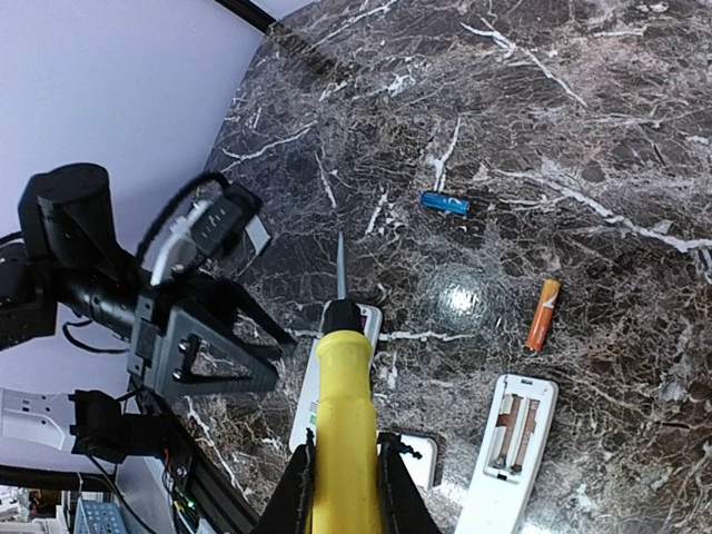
1. How far is the spot at column 101, row 422 from me, looking through this camera? Report lengths in centimeters.
38.7
2. How far is the spot at column 540, row 326 from me, looking through this camera? Report lengths in centimeters.
20.5
3. How far is the spot at column 632, row 115 from me, looking through this camera? Report lengths in centimeters.
19.5
4. How far is the spot at column 147, row 363 from me, looking through this camera? Report lengths in centimeters.
22.9
5. How far is the spot at column 298, row 414 from me, looking through this camera? Report lengths in centimeters.
30.4
